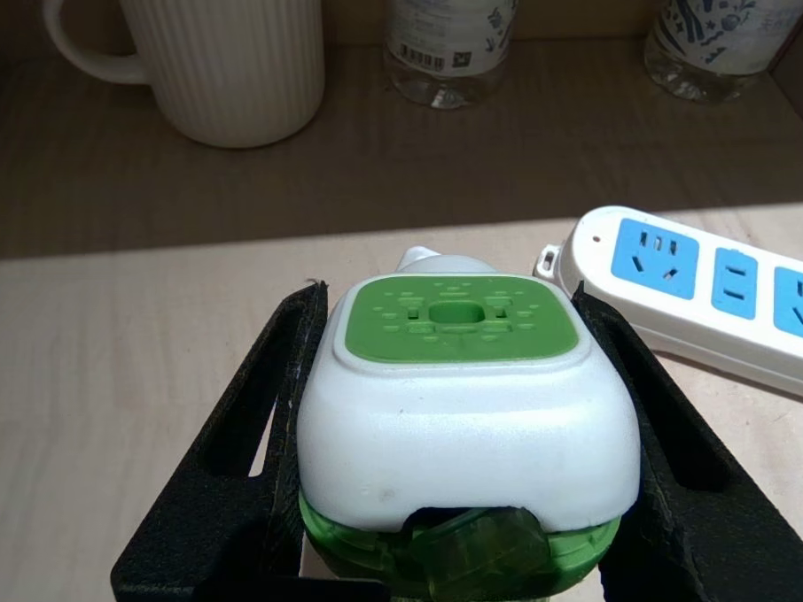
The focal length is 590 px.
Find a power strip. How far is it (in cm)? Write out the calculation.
Location: (760, 310)
Opposite edges: (741, 378), (779, 255)
Apparent size = sqrt((779 - 741)^2 + (378 - 255)^2) = 129 px
Actual size ≈ 5.4 cm
Distance = focal length * actual size / apparent size = 590 * 5.4 / 129 = 24.7 cm
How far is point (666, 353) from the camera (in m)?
0.249
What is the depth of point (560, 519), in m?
0.074
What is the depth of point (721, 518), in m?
0.072
